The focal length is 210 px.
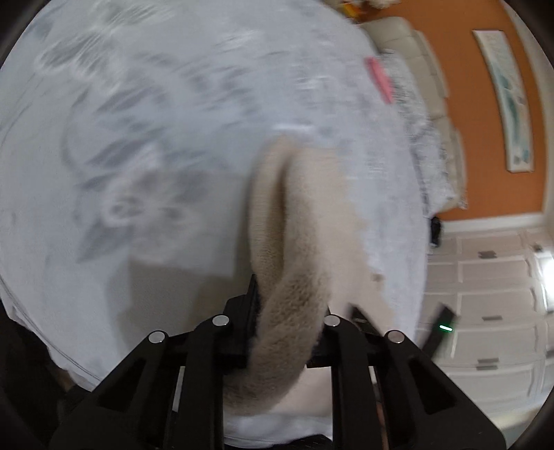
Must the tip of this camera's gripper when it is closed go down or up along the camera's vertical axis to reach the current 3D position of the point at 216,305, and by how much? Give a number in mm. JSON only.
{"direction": "down", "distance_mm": 25}

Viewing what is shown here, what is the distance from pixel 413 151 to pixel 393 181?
854mm

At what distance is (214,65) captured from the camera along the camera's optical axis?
0.149 m

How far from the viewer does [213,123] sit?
0.152 meters

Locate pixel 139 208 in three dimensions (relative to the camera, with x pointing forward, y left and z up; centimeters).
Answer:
(11.1, 8.4, 1.0)

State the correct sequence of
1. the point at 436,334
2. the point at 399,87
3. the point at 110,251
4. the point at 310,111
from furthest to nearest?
the point at 399,87 > the point at 310,111 > the point at 436,334 > the point at 110,251

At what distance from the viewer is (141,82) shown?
10.5cm

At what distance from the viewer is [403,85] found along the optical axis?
0.964m

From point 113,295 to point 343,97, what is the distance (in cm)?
45.7

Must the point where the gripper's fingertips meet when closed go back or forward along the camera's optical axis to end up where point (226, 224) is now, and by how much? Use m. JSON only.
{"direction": "forward", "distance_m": 0.028}

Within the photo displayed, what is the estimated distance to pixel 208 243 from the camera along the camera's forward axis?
146 mm

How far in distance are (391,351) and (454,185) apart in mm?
2148

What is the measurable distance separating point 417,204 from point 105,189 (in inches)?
51.28

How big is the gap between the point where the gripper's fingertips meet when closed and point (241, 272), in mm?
44

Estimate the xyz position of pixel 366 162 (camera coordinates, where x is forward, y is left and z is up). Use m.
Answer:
(0.394, -0.183, 0.129)

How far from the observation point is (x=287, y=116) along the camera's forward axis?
21.7 cm

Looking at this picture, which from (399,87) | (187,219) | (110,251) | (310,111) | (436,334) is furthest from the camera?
(399,87)

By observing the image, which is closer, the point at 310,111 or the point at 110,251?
the point at 110,251

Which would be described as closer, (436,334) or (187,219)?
(187,219)

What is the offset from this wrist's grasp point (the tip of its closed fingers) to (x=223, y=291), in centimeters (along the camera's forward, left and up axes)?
(2.1, 4.0, -1.5)

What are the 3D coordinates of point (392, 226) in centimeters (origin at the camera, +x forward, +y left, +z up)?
(50.9, -30.8, -0.2)

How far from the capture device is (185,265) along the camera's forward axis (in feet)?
0.433

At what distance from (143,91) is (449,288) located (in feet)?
7.842

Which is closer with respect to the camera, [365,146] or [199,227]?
[199,227]

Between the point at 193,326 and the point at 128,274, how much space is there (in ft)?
0.189

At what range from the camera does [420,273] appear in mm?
1021

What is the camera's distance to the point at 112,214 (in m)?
0.099
